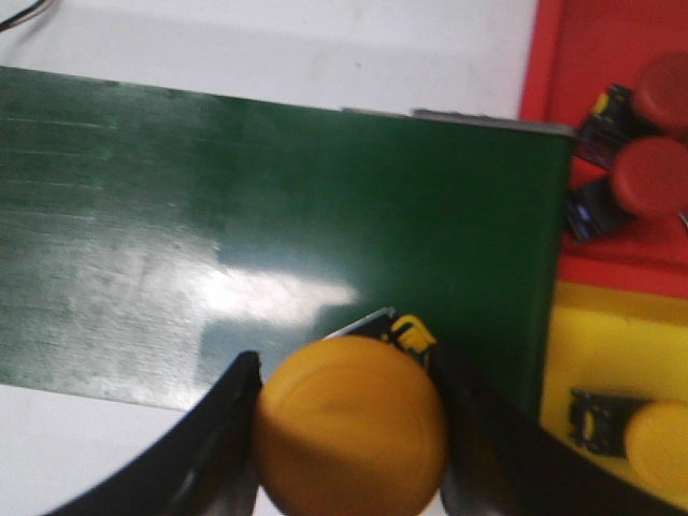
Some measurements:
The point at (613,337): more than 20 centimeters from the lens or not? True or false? true
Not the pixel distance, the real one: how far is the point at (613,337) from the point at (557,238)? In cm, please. They're about 9.5 centimeters apart.
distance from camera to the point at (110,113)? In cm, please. Approximately 25.4 centimeters.
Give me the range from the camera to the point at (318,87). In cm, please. Maybe 33.0 centimeters.
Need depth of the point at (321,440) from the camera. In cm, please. Roughly 9.1 centimeters.
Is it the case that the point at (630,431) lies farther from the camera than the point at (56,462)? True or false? false
